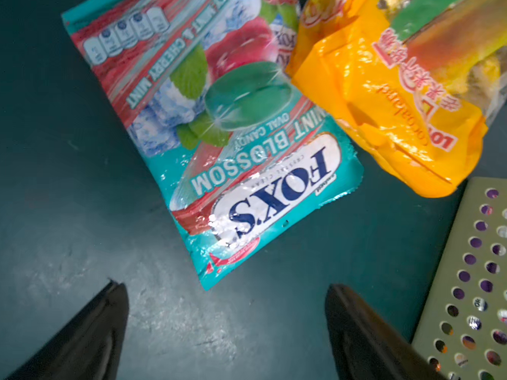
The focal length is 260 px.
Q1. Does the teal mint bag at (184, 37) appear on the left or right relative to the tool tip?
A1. left

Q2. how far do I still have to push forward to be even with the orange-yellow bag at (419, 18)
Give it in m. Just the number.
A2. 0.104

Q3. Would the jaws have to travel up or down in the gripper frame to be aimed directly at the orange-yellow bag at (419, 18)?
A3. up

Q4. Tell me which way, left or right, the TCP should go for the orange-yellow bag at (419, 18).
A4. right

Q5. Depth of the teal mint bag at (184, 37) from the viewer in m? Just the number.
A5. 0.127

